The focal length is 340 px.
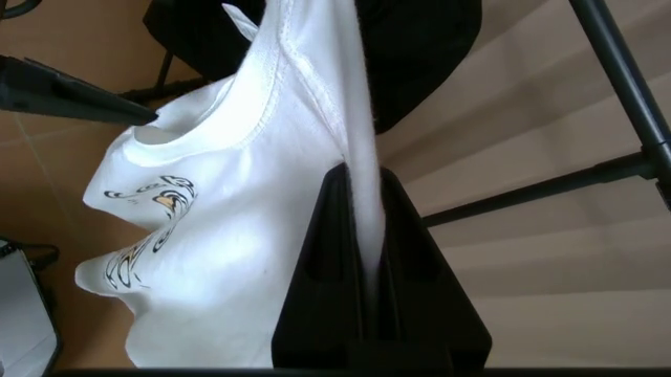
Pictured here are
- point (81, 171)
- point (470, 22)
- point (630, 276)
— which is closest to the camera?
point (470, 22)

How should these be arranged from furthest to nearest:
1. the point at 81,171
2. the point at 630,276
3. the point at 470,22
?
the point at 81,171
the point at 630,276
the point at 470,22

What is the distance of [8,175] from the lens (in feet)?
2.967

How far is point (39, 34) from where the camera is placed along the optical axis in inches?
40.71

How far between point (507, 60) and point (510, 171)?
26.0 cm

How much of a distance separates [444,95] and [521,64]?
19.7cm

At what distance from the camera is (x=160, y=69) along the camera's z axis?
1168mm

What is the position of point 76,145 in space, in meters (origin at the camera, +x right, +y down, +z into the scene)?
(-0.780, -0.141, 1.004)

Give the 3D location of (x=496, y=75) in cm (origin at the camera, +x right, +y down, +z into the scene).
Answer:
(34.5, -24.4, 70.4)

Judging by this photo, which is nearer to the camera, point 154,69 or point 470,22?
point 470,22

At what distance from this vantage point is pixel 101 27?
44.75 inches

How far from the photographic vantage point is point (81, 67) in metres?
1.073

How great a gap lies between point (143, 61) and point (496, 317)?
1.485 meters

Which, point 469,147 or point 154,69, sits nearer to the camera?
point 469,147

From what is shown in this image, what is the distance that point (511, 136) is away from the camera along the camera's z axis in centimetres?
75.0

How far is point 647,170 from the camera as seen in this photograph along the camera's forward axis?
32.0 centimetres

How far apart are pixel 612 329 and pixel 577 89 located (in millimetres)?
599

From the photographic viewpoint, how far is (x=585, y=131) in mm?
631

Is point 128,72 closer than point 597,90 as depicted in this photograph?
No

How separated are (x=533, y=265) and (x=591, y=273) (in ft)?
0.431

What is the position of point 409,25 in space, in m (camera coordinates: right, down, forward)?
(0.129, -0.282, 0.567)

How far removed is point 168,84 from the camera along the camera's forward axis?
3.917ft

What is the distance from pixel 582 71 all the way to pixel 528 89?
9.6cm
